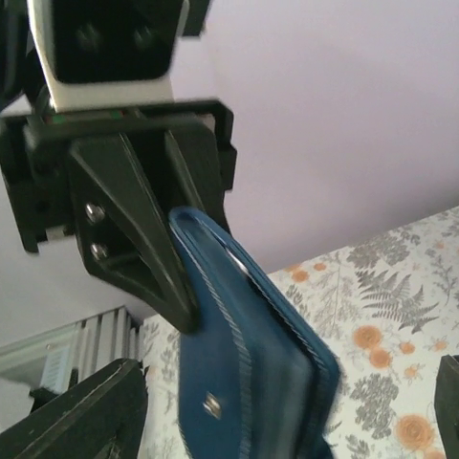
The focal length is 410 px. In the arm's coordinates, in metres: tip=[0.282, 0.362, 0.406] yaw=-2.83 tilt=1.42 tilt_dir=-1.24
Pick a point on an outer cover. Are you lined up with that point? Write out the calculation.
Outer cover: at (258, 362)
Where the gripper would land, going straight down: (314, 443)
Offset right in the picture ≈ -0.011 m
Offset up in the picture ≈ 0.011 m
Picture right, in the arm's axes = (cos(yaw), sin(yaw)) = (cos(-2.83), sin(-2.83)) = (-0.952, -0.307)
Picture up, in the arm's axes = (-sin(yaw), cos(yaw)) = (0.307, -0.952)
Move = offset right * picture right + offset up * picture up = -0.011 * (-0.952, -0.307) + 0.011 * (0.307, -0.952) = (0.014, -0.007) m
Goal = tip + move = (0.282, 0.362) + (0.014, -0.007) = (0.296, 0.355) m
Distance to move = sqrt(0.014^2 + (-0.007)^2) = 0.016 m
Lined up (within 0.02 m)? 0.016 < 0.02, so yes
